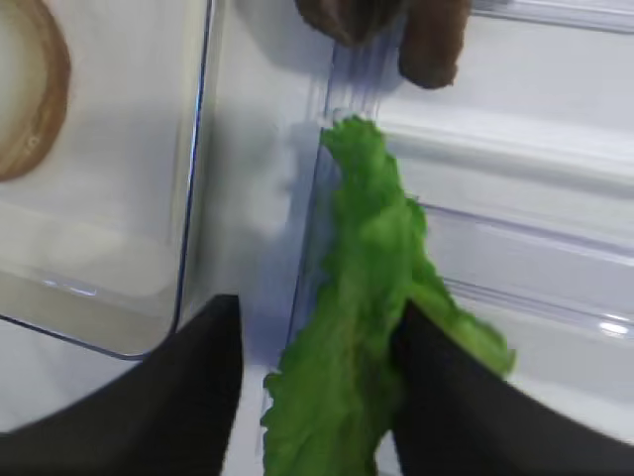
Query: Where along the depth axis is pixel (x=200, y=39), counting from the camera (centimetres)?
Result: 20.5 cm.
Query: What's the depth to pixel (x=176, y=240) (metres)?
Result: 0.228 m.
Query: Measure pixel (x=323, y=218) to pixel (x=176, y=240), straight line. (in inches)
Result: 2.9 in.
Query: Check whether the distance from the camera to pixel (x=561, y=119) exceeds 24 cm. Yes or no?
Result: No.
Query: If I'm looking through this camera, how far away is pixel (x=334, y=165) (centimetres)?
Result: 20.1 cm.
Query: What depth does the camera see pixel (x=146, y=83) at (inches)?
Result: 8.5 in.
